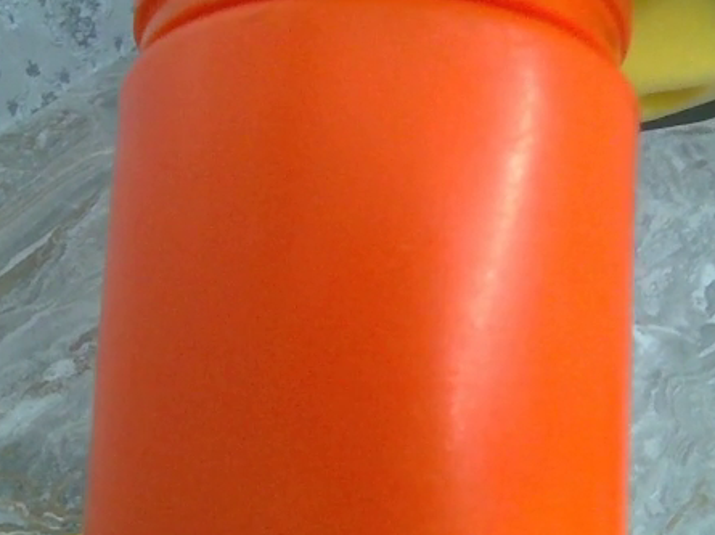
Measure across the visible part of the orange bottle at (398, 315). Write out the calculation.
True size: about 4.8 cm
Edge pixels: (103, 309), (628, 320)
Apparent size = sqrt((628 - 103)^2 + (320 - 309)^2) = 525 px
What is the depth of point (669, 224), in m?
0.432
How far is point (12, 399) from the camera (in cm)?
33.7
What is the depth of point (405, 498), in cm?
4.7
